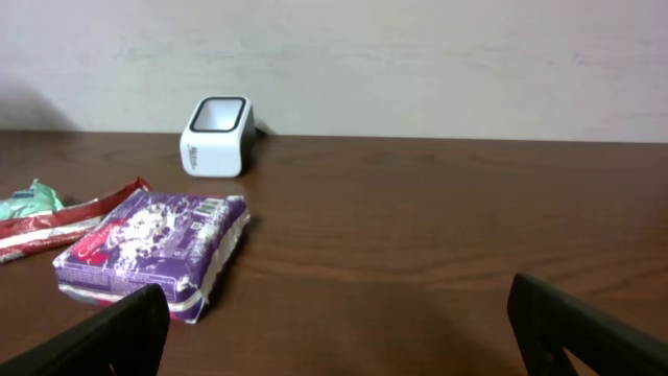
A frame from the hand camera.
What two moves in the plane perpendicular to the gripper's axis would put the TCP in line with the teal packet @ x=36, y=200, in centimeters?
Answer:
left by 33.3 centimeters and down by 9.9 centimeters
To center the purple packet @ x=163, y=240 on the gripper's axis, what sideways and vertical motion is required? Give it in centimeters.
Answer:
left by 14.2 centimeters and down by 8.8 centimeters
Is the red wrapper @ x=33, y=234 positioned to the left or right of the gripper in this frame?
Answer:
left
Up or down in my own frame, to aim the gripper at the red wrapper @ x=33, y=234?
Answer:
down
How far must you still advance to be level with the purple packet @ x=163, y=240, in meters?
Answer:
around 0.166 meters
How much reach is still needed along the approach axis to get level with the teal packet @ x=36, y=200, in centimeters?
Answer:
around 26.2 centimeters
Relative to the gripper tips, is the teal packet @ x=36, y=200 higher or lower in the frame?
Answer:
higher
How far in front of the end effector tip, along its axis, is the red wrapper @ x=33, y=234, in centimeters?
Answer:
around 22.4 centimeters
